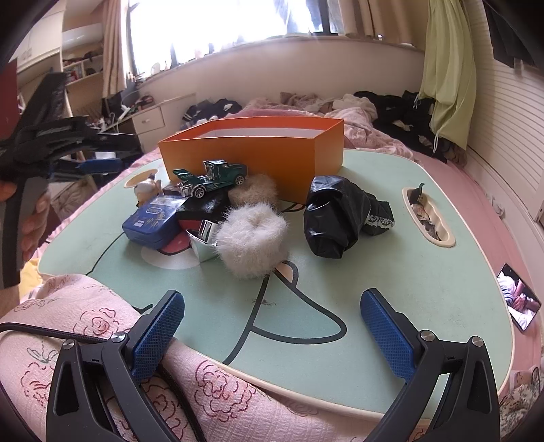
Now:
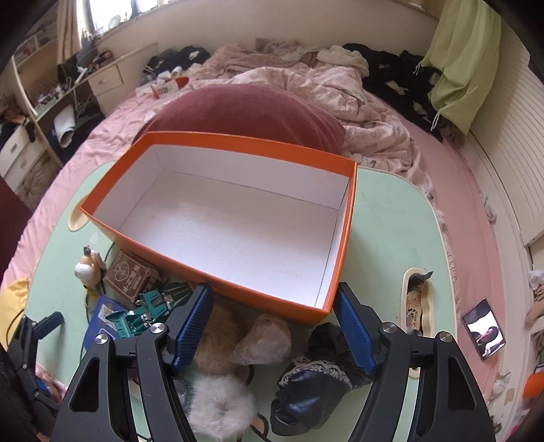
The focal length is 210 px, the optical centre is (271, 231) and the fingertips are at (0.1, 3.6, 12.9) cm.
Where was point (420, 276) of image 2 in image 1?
[416, 190]
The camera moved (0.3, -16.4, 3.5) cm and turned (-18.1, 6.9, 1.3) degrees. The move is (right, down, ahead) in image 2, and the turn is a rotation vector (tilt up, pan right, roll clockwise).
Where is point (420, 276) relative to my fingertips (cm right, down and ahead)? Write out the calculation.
In image 1: (416, 190)
Lens distortion: too large to triangulate
Depth by eye ≈ 16.5 cm
Right of the camera ≈ 14.6 cm
Down from the camera ≈ 4.5 cm
Offset = (right, down, depth) - fingertips = (14.6, 4.5, 16.5) - (0.1, 3.6, 12.9) = (14.5, 0.9, 3.6) cm
Is that point where the fingertips would close? no
